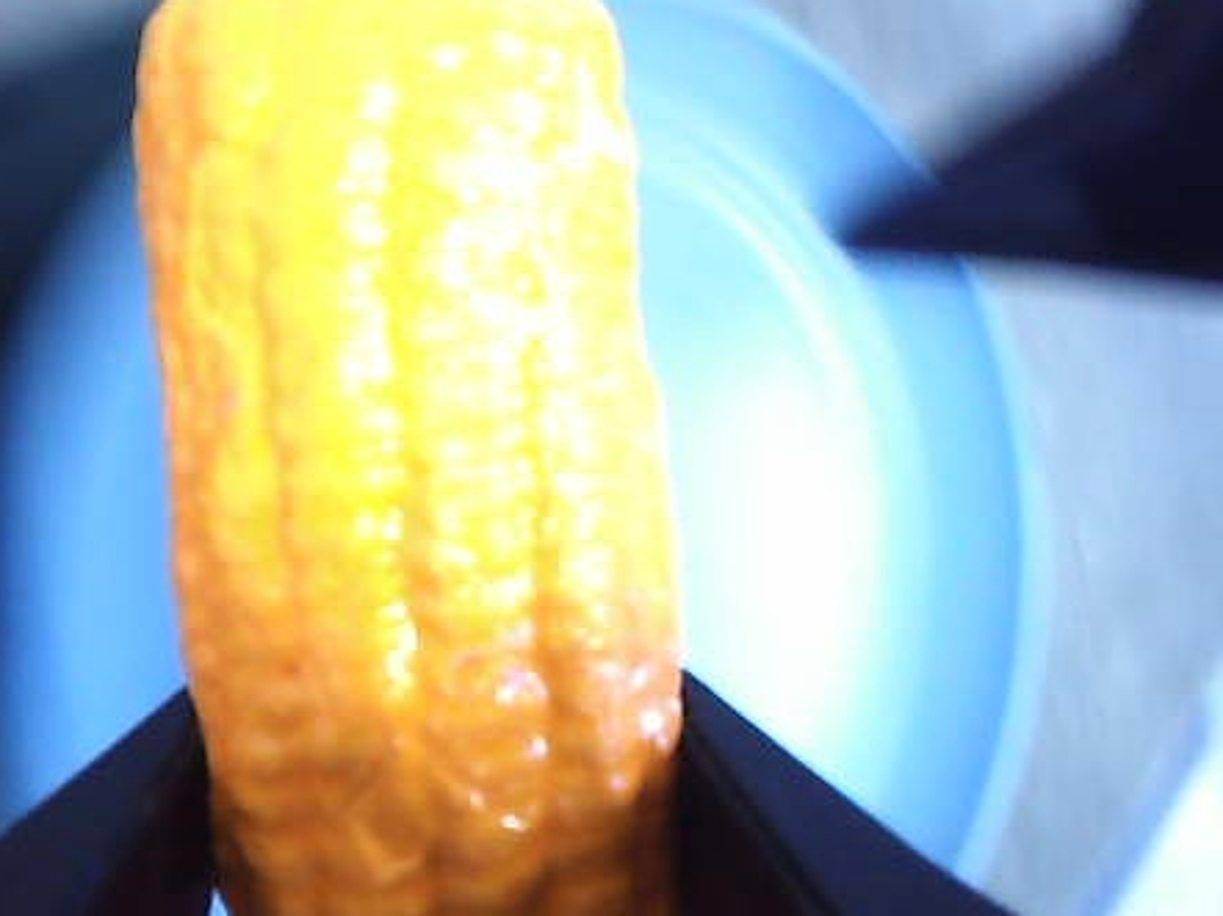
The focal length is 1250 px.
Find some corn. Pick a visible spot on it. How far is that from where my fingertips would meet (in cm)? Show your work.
Where the fingertips would meet: pixel (457, 710), depth ≈ 12.3 cm
Corn: pixel (385, 145), depth ≈ 9.4 cm
Forward = object depth − fingertip depth = 9.4 − 12.3 = -2.9 cm
Right of the fingertips ≈ -0.6 cm
Down from the fingertips ≈ -4.9 cm
Total distance = √(forward² + right² + down²) = √((-2.9)² + (-0.6)² + (-4.9)²) = 5.7 cm
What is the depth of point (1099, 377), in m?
0.477
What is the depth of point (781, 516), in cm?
29.4
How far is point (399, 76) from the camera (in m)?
0.094
